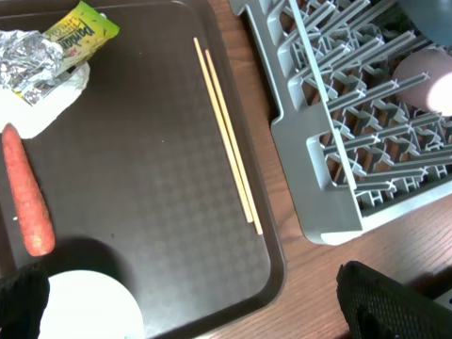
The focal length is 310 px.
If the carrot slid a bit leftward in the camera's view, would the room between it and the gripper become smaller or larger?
larger
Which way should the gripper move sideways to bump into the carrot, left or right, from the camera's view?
left
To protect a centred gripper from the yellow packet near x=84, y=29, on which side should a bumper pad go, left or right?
left
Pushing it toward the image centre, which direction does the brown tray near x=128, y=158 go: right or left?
right
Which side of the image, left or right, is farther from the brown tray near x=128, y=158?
right
